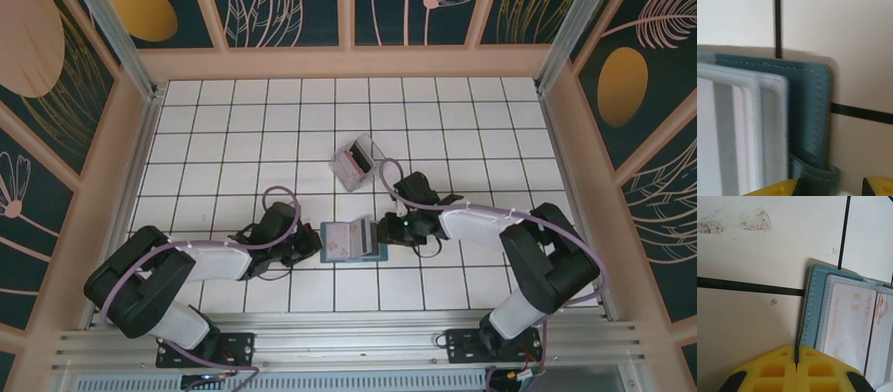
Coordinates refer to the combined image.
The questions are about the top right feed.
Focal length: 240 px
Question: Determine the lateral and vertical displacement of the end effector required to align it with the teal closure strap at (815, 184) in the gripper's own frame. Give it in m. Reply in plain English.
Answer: Move 0.007 m left and 0.003 m up.

